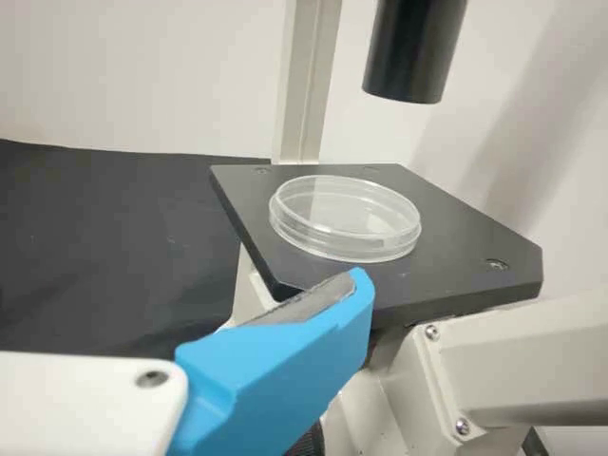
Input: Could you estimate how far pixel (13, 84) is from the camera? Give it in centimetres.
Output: 77.7 cm
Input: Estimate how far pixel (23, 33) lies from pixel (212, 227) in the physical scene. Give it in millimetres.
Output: 518 mm
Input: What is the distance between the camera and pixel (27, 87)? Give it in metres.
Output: 0.784 m
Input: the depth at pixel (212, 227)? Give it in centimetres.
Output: 61.2 cm
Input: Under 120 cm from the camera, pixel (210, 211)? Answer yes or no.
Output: yes
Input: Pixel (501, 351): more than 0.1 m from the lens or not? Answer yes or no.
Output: yes
